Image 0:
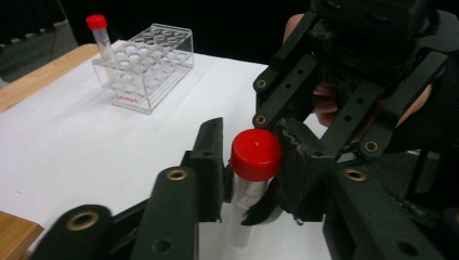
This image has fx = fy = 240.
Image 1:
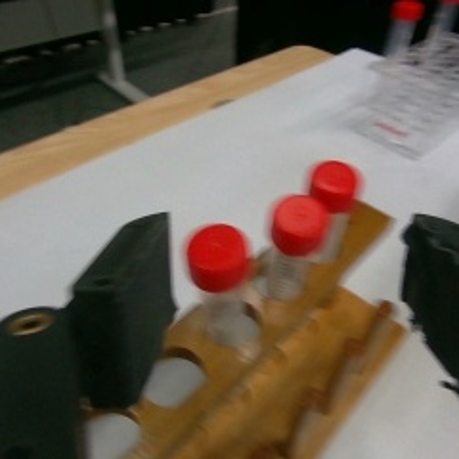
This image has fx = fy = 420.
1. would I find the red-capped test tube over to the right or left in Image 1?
right
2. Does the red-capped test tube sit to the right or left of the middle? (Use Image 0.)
left
